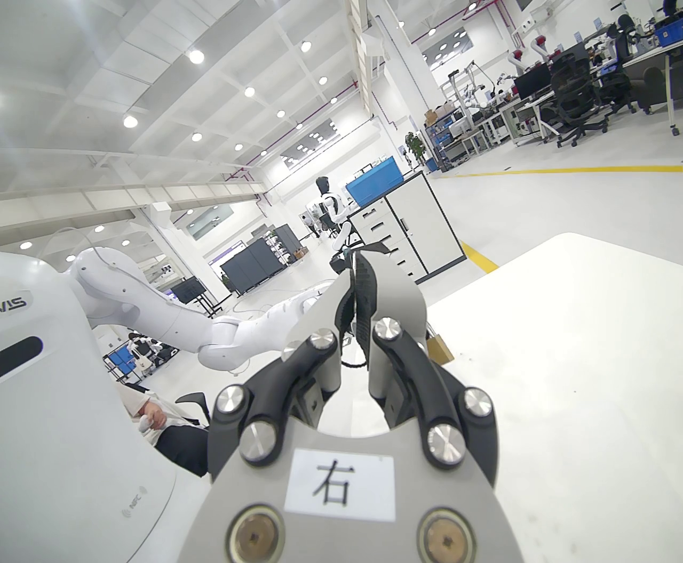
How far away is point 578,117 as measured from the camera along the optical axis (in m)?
3.144

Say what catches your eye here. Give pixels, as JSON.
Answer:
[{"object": "padlock", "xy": [441, 347]}]

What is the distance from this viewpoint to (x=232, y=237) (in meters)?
6.372

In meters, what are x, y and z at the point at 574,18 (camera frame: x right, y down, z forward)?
(4.440, -4.682, 4.393)

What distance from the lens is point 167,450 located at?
1.026 m

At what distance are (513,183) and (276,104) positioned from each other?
511.8cm

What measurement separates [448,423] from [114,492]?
17.58 inches

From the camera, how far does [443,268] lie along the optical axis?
2480 millimetres

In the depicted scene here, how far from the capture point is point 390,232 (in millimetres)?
2392

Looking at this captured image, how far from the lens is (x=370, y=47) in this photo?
4.769 meters

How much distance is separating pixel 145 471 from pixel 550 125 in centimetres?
536.2

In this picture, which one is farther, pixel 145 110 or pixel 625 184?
pixel 145 110

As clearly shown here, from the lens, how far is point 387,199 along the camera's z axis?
230.2cm

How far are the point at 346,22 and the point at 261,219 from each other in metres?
4.482

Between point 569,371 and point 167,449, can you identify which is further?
point 167,449

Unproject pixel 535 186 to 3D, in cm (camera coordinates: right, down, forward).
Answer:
(221.9, -85.8, 292.2)

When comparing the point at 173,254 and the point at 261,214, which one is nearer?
the point at 173,254

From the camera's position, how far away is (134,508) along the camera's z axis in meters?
0.269
